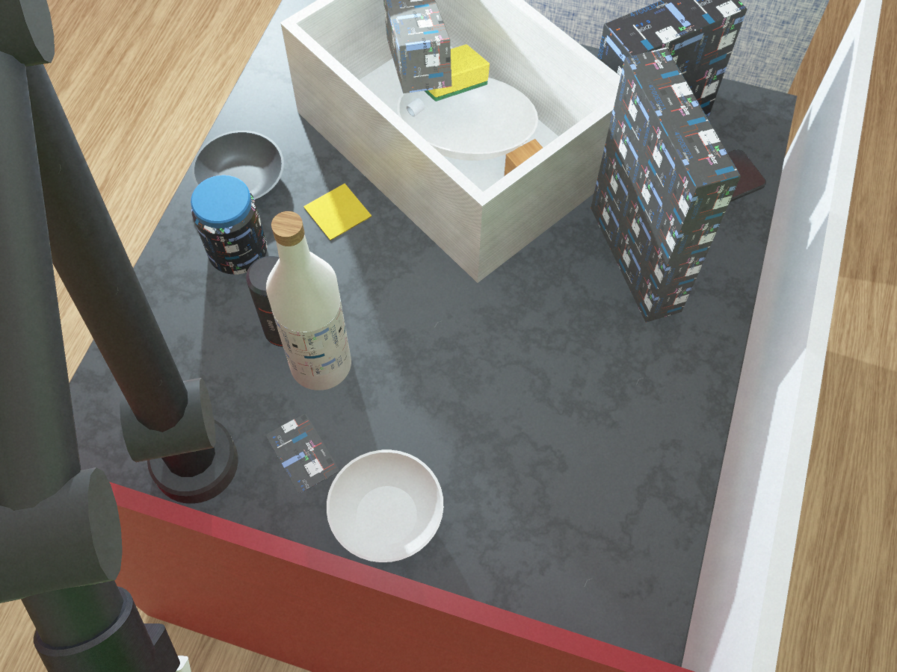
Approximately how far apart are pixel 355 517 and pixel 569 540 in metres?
0.245

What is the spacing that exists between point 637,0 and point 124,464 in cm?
104.8

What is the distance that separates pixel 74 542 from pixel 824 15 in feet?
7.587

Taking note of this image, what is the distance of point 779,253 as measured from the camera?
135.4cm

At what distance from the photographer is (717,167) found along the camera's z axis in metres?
1.015

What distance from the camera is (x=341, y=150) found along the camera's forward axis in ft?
4.487

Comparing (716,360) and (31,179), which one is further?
(716,360)

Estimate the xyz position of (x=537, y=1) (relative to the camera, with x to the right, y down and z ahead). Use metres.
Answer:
(0.148, -0.553, 1.636)

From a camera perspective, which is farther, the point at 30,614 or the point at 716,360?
the point at 716,360

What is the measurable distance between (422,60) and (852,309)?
3.865 feet

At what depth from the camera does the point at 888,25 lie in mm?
2392

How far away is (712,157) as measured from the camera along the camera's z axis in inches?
40.19

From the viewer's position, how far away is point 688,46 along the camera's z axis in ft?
4.059

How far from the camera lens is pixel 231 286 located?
1.275 m

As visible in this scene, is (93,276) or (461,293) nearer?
(93,276)

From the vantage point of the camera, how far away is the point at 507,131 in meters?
1.374

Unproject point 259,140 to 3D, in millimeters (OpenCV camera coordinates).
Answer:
(-260, -269, 1358)
